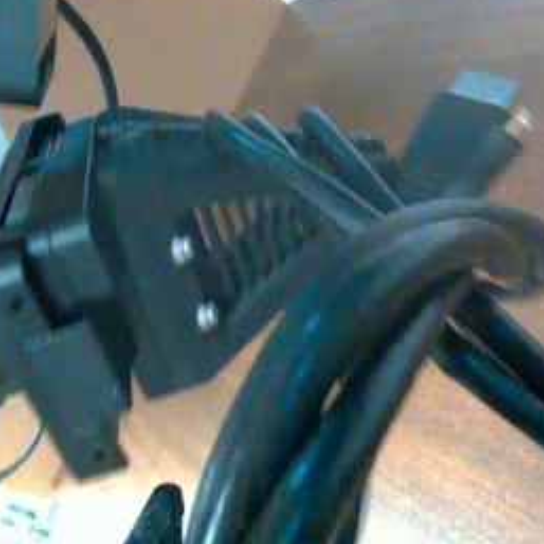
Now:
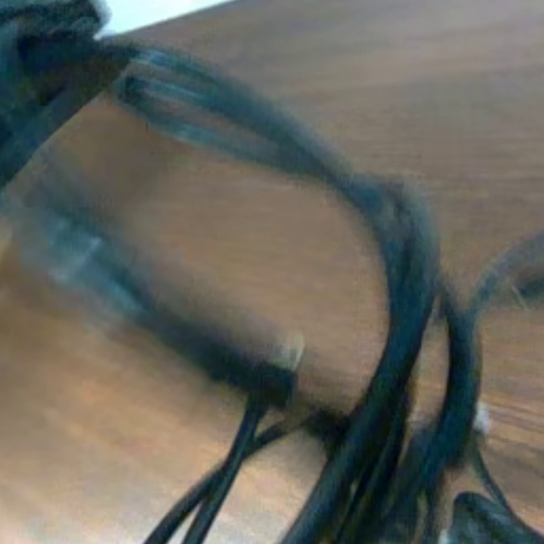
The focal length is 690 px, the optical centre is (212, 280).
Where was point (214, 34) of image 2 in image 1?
out of view
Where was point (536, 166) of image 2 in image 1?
out of view
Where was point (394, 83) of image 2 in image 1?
out of view
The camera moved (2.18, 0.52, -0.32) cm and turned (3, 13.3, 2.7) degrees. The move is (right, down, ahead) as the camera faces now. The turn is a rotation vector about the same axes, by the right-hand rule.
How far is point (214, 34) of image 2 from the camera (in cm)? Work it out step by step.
Match in image 1: out of view, so can't triangulate
Depth by eye: about 81.8 cm
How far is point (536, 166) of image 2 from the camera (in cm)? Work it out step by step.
Match in image 1: out of view, so can't triangulate
Depth by eye: about 44.5 cm
